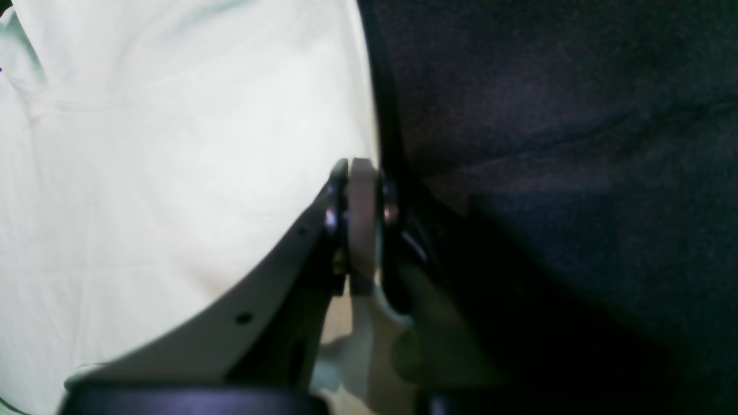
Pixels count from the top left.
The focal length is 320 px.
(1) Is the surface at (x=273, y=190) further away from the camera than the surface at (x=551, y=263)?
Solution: Yep.
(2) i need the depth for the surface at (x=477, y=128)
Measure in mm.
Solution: The depth is 107 mm.
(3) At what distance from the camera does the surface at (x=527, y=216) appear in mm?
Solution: The surface at (x=527, y=216) sits about 106 mm away.
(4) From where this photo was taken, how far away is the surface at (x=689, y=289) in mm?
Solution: 94 mm.
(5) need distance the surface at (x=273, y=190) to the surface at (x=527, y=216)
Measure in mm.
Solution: approx 97 mm
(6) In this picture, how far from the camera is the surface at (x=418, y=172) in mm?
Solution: 115 mm.
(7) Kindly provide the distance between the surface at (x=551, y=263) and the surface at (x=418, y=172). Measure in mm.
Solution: About 54 mm.
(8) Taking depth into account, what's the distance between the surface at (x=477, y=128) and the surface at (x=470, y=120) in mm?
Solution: Just about 4 mm.
